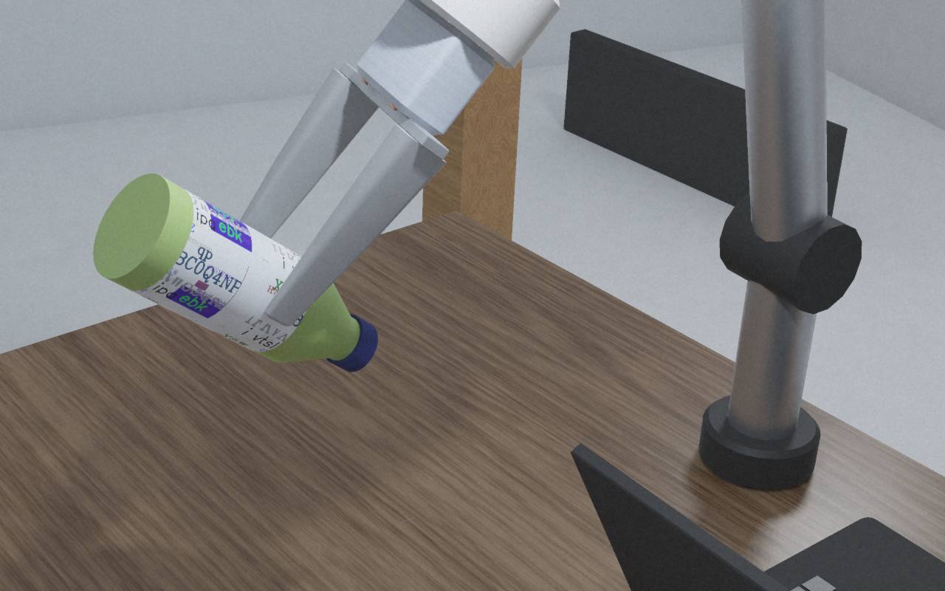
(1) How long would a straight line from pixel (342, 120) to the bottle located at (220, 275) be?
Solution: Approx. 4.5 inches.
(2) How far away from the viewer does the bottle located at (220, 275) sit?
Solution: Approx. 27.6 inches.
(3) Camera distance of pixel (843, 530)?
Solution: Approx. 39.4 inches.
